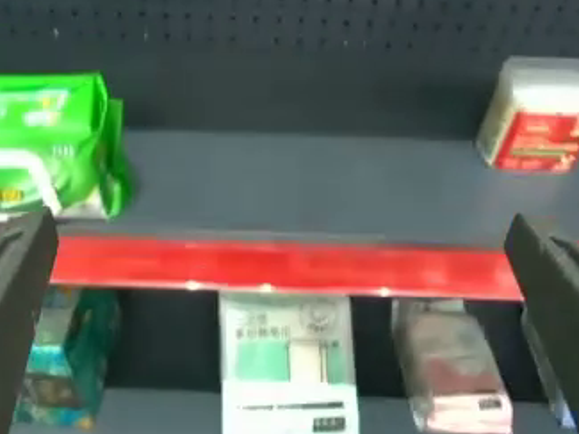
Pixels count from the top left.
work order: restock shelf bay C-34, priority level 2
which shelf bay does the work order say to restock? bay C-34
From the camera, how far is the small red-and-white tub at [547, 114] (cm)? Looks like 50.3 cm.
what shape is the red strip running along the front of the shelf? it's a long, thin, straight rectangle.
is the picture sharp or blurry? it's pretty blurry, so most of the small print can't be read.
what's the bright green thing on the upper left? it's a shiny soft plastic package with some white on it.
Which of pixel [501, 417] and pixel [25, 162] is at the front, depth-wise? Closer: pixel [25, 162]
